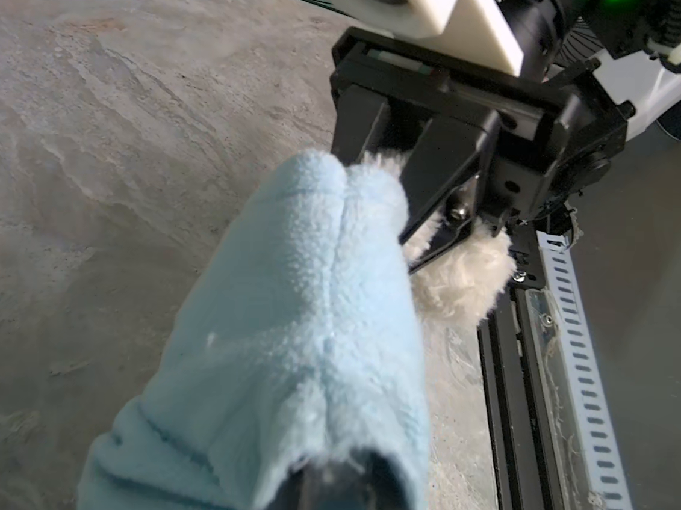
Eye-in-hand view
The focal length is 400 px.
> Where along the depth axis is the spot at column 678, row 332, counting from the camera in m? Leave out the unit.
0.463
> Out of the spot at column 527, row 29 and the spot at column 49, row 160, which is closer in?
spot at column 527, row 29
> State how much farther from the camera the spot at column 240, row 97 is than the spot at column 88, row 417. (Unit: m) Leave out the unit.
0.152
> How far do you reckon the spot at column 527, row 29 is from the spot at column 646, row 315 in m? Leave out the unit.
0.420
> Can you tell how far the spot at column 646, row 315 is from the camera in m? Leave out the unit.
0.459
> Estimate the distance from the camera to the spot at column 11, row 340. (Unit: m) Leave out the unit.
0.267
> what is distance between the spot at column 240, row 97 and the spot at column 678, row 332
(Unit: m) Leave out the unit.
0.541
